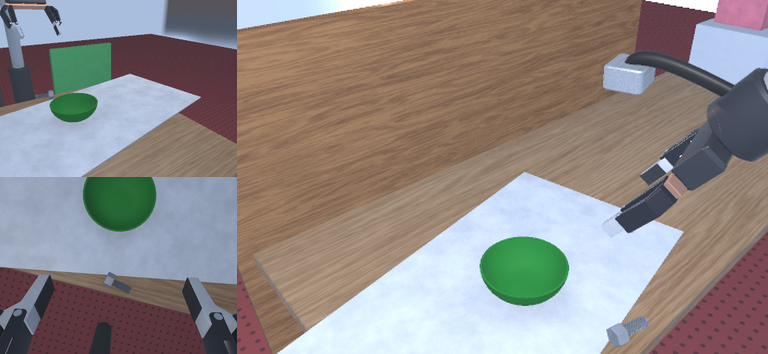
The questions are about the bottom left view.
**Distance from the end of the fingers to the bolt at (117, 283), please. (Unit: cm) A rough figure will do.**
around 19 centimetres

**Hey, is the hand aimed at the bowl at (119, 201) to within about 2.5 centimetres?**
yes

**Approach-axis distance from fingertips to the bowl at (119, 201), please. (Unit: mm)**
around 242 millimetres

